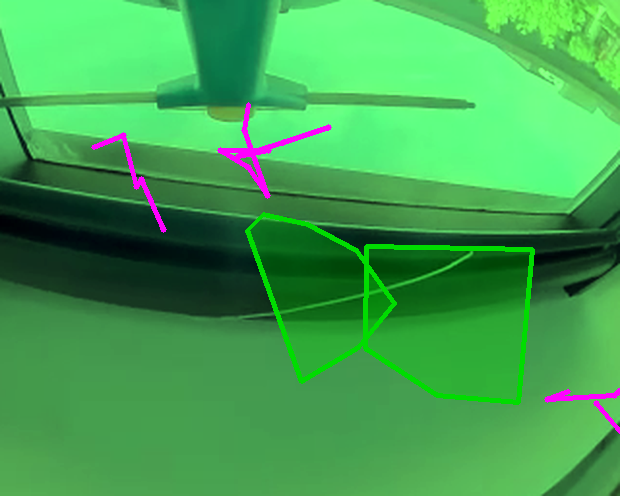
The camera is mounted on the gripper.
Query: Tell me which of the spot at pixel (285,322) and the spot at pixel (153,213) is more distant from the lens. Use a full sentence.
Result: As for the spot at pixel (285,322) and the spot at pixel (153,213), the farther away is the spot at pixel (285,322).
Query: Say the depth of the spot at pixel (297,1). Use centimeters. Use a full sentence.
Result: From the lens, the spot at pixel (297,1) is about 7.8 centimeters away.
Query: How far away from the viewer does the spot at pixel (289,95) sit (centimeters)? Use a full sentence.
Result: The photo places the spot at pixel (289,95) at a depth of 13.3 centimeters.
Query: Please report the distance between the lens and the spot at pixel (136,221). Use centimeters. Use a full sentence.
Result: The range from the camera to the spot at pixel (136,221) is 15.4 centimeters.
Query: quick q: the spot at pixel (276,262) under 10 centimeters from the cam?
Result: nope
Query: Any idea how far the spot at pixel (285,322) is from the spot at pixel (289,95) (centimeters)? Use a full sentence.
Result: A straight line from the spot at pixel (285,322) to the spot at pixel (289,95) would be 23.2 centimeters long.
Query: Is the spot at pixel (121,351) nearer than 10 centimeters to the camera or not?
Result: nope
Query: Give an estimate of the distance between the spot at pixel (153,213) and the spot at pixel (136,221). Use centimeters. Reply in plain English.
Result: Straight-line distance, the spot at pixel (153,213) to the spot at pixel (136,221): 1.3 centimeters.
